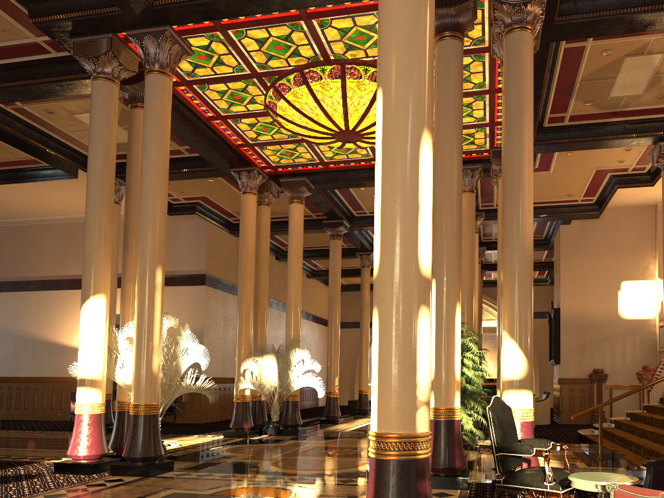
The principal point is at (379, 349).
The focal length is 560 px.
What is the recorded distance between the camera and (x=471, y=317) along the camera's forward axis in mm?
12124

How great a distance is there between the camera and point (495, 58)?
7.91m

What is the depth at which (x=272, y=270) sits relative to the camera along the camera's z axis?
21.5m

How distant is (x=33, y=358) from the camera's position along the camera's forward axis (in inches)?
687

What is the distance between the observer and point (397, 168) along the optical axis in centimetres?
326

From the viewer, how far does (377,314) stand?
3291 millimetres

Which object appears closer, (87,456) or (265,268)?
(87,456)

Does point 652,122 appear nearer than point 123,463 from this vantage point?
No

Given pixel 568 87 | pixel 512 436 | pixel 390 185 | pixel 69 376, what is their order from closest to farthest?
pixel 390 185 < pixel 512 436 < pixel 568 87 < pixel 69 376

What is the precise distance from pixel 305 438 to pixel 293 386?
1.16 metres

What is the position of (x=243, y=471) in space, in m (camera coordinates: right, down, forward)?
(-1.76, 1.64, 7.57)

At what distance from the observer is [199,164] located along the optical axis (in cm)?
1258

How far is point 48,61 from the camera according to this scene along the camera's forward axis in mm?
8748

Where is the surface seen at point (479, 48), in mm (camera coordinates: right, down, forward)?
(1473, -4485, 8397)

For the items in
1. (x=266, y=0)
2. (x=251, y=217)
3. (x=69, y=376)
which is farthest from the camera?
(x=69, y=376)

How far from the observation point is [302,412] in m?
22.5

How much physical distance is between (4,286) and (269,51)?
13.9 metres

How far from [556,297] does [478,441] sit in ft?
25.7

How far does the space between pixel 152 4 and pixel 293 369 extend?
722cm

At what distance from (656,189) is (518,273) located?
422 inches

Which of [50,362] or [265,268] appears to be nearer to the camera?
[265,268]

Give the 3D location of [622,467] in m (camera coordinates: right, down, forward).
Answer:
(3.48, 1.65, 7.91)

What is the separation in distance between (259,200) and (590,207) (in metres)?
9.09
